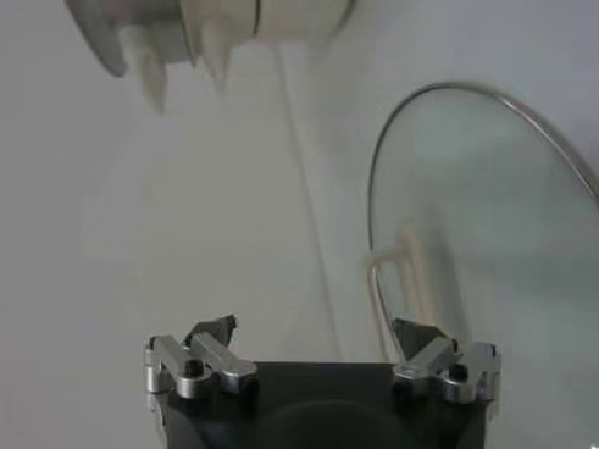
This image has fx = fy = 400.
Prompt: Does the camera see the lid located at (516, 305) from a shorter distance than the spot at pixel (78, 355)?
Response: Yes

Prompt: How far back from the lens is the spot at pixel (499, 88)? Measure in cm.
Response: 22.7 cm

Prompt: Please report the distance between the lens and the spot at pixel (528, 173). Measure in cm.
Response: 22.0 cm

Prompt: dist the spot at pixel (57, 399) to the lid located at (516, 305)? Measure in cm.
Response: 69.2 cm

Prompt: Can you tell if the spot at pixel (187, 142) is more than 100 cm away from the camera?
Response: No

